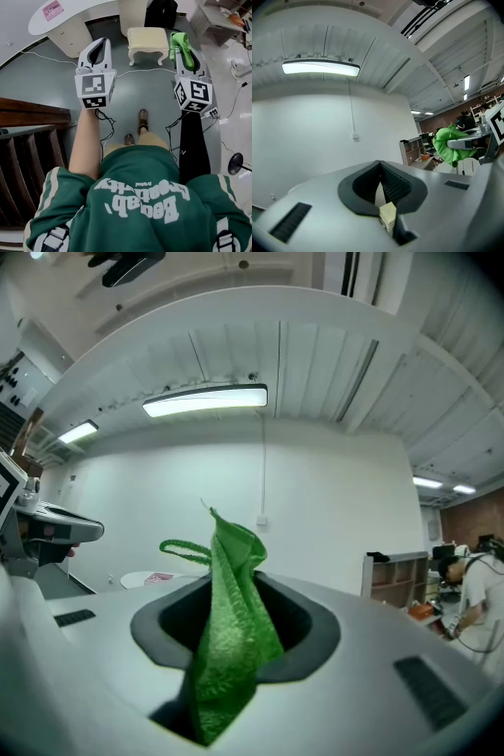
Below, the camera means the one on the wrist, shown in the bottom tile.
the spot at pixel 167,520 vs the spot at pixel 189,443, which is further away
spot at pixel 189,443

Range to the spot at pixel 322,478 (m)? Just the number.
1.38

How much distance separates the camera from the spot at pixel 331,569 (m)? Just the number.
1.17

